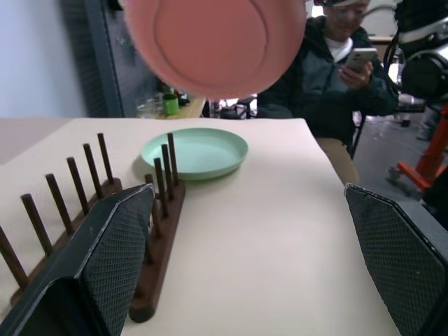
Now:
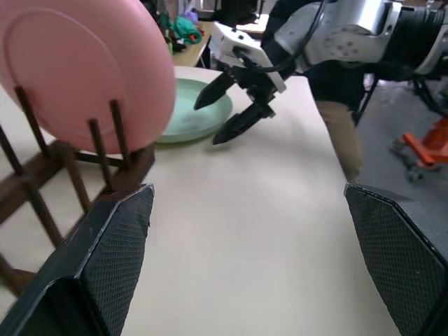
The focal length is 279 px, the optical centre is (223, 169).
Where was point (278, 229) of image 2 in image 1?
[301, 238]
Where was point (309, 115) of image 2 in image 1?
[311, 148]
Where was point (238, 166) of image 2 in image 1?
[259, 193]
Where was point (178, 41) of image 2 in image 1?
[182, 97]
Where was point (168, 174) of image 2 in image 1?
[203, 203]
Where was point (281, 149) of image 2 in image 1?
[292, 177]
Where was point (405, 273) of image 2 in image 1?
on the gripper
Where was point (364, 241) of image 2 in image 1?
on the gripper
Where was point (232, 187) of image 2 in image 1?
[257, 209]
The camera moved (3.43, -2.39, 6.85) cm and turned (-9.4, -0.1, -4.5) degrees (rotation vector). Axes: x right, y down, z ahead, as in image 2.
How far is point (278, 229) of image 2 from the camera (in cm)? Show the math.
Same point in image 1: (301, 238)
Lens distortion: small
Without the rotation = (301, 238) rotated by (9.4, 0.1, 4.5) degrees = (296, 197)
Disparity in y = 197 - 229 = -32 px
Pixels from centre = 197 - 169 = 28 px
Depth = (focal length · move down - pixels from centre · move ahead) / disparity = (279 · (-2.39) - 28 · 6.85) / (-32) = (-666.81 - 191.8) / (-32) = -858.61 / (-32) = 26.8 cm
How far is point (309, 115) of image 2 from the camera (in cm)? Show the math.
Same point in image 1: (311, 148)
Lens distortion: small
Without the rotation = (311, 148) rotated by (9.4, 0.1, 4.5) degrees = (317, 108)
Disparity in x = 317 - 309 = 8 px, too small to triangulate
Depth ≈ 46.0 cm
